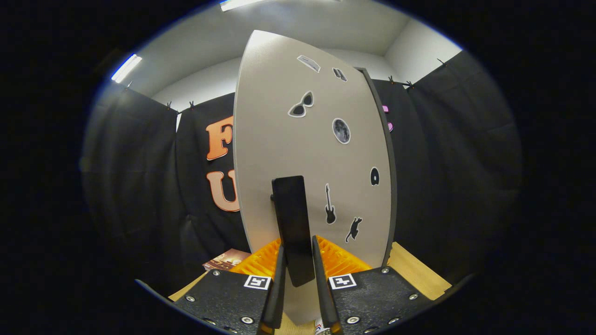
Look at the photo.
<question>I want to know how far the spot at pixel (x=193, y=210) is from the camera. No need to be exact.</question>
<answer>Depth: 856 mm.</answer>
<question>Which object, the spot at pixel (x=380, y=76) or the spot at pixel (x=192, y=241), has more distance to the camera?</question>
<answer>Looks like the spot at pixel (x=380, y=76).</answer>
<question>Depth of the spot at pixel (x=222, y=205) from the viewer? No need to be exact.</question>
<answer>Close to 873 mm.</answer>
<question>How far does the spot at pixel (x=241, y=223) lie from the point of view of this shot? No need to be exact.</question>
<answer>867 mm from the camera.</answer>
<question>the spot at pixel (x=381, y=271) further from lens than the spot at pixel (x=177, y=165)</question>
<answer>No</answer>
<question>Based on this photo, what's the distance between the spot at pixel (x=177, y=165) and the spot at pixel (x=241, y=223)? No need to be exact.</question>
<answer>Around 678 mm.</answer>
<question>Based on this photo, what's the distance between the spot at pixel (x=381, y=271) and the spot at pixel (x=222, y=205)? No need to be exact.</question>
<answer>It's about 998 mm.</answer>
